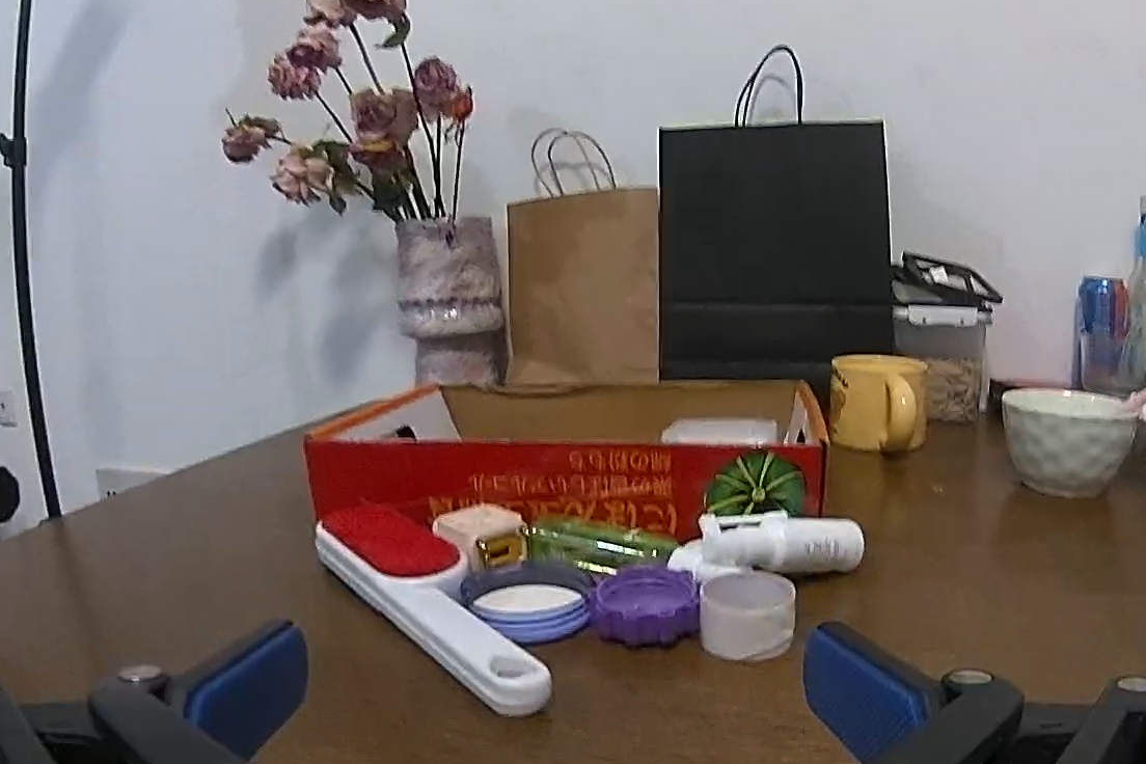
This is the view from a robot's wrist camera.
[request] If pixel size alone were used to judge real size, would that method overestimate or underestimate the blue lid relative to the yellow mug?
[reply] overestimate
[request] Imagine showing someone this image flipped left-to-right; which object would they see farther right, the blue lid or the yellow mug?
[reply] the blue lid
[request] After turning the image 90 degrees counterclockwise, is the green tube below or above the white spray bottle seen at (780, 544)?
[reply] below
